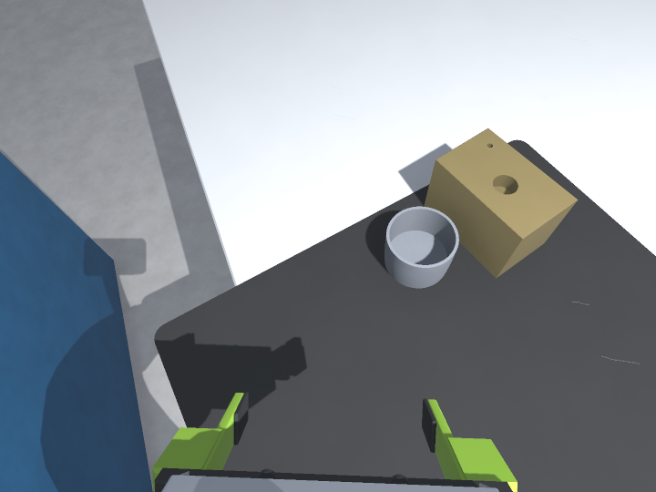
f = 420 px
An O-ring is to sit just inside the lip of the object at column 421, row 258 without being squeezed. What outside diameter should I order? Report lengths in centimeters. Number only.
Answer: 5.4
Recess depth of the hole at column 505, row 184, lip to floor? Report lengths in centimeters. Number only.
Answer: 1.5
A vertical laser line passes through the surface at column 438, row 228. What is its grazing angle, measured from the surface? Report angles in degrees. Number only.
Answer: 1
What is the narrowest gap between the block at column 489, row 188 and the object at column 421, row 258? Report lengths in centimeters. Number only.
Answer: 1.5
